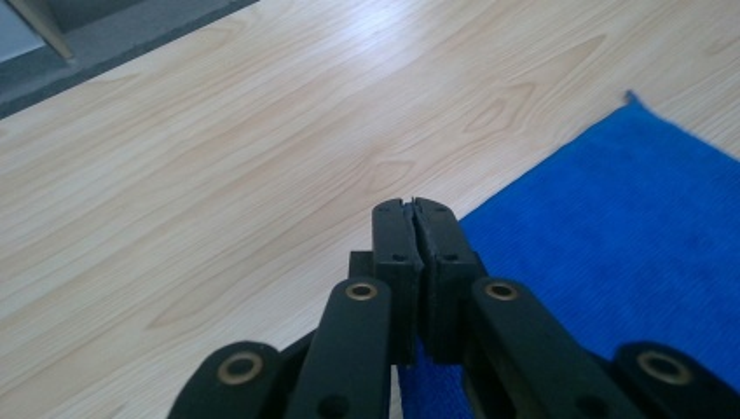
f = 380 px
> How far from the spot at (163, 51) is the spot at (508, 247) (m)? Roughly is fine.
approximately 0.26 meters
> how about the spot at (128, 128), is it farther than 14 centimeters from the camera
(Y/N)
Y
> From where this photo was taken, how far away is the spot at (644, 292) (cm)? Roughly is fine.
approximately 18 centimeters
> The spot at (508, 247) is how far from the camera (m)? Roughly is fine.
approximately 0.19 meters
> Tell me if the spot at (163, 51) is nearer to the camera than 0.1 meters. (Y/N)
N
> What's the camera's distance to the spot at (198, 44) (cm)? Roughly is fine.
approximately 27 centimeters
